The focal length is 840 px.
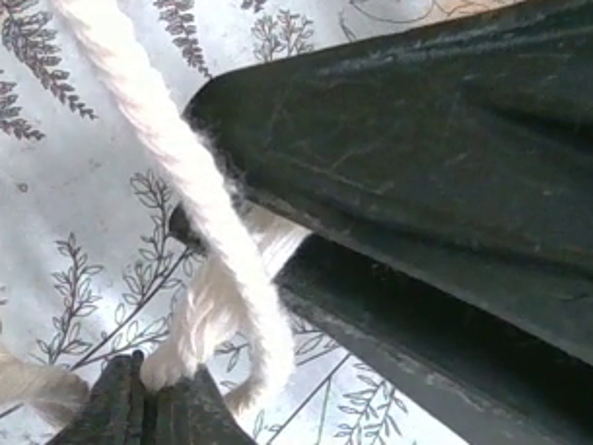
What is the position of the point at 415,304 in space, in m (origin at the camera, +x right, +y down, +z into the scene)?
(0.016, 0.011, 0.119)

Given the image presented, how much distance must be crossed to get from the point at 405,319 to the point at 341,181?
0.097 ft

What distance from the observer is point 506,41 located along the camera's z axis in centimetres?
11.0

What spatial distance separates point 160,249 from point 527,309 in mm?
105

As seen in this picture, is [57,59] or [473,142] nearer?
[473,142]

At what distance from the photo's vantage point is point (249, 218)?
0.12m

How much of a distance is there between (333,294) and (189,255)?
0.247 feet

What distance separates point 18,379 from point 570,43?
0.382 feet

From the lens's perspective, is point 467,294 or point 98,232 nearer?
point 467,294

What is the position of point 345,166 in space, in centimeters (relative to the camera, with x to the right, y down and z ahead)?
(0.5, -0.6, 9.8)

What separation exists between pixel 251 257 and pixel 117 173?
0.08 m

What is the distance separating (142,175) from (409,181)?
99 mm

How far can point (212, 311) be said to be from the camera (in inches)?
4.76

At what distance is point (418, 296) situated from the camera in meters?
0.12

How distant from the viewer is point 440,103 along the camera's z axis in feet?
0.34

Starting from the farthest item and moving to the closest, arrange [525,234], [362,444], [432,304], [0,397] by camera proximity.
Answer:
1. [362,444]
2. [0,397]
3. [432,304]
4. [525,234]

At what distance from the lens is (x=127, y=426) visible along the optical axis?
0.10 meters

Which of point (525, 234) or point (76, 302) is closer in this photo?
point (525, 234)

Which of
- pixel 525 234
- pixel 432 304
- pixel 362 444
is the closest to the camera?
pixel 525 234

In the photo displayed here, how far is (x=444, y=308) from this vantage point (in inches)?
4.71

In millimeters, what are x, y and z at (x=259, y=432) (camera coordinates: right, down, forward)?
(-9, 48, 191)

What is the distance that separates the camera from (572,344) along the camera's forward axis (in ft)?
0.32

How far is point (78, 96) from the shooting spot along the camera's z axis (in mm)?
179
